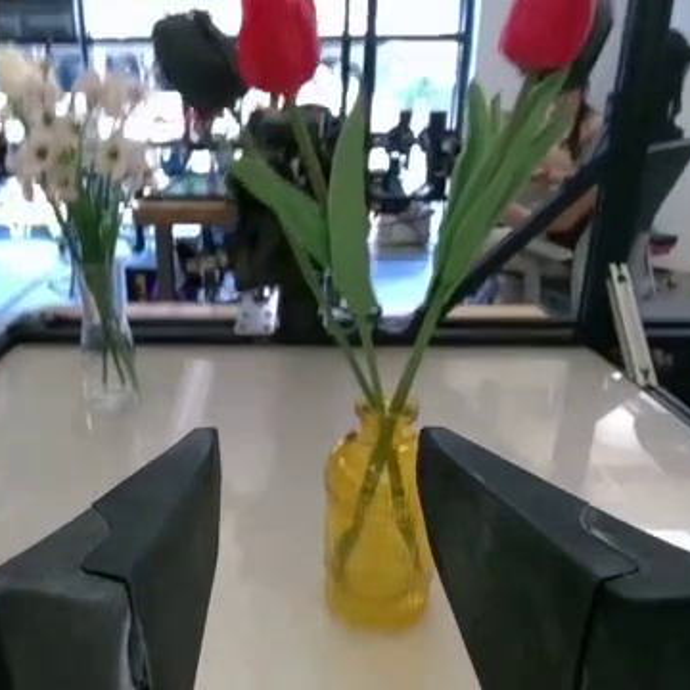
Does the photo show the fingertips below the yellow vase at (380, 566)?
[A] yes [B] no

B

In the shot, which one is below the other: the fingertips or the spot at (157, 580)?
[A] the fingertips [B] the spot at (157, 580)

B

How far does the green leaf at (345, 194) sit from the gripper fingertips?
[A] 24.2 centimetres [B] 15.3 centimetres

B

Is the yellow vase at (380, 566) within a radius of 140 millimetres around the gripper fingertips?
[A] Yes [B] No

B

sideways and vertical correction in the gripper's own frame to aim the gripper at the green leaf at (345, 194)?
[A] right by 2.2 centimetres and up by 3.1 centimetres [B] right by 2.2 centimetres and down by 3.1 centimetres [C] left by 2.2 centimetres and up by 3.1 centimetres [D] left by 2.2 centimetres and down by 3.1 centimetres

A

